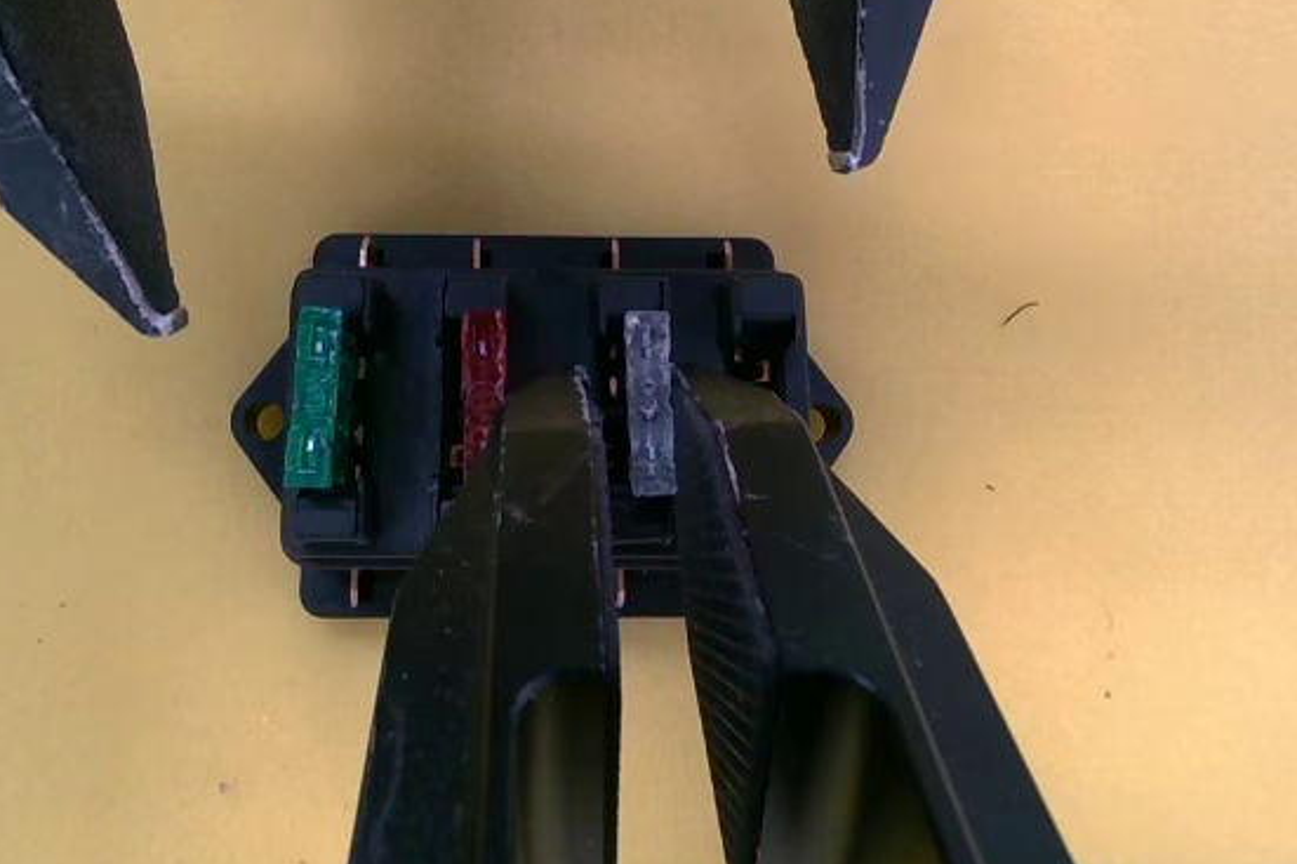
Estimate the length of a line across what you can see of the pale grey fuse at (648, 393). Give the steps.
Real size ≈ 2.3 cm
Edges: (645, 311), (653, 494)
Size in the image = √((653 - 645)² + (494 - 311)²) = 183 px
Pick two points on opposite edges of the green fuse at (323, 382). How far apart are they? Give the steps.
Real size ≈ 2.3 cm
Edges: (315, 489), (329, 306)
Size in the image = √((329 - 315)² + (489 - 306)²) = 184 px
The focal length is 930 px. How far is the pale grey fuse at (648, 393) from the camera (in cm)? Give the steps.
Depth = focal length × real size / size in the image = 930 × 2.3 / 183 = 11.7 cm
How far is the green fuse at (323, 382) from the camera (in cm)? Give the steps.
Depth = focal length × real size / size in the image = 930 × 2.3 / 184 = 11.6 cm
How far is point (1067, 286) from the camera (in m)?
0.134
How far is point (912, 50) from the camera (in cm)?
9.0
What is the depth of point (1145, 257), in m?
0.135
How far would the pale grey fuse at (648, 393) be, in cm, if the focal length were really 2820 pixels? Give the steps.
Depth = focal length × real size / size in the image = 2820 × 2.3 / 183 = 35.4 cm
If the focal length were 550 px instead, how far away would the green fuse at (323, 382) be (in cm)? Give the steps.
Depth = focal length × real size / size in the image = 550 × 2.3 / 184 = 6.9 cm
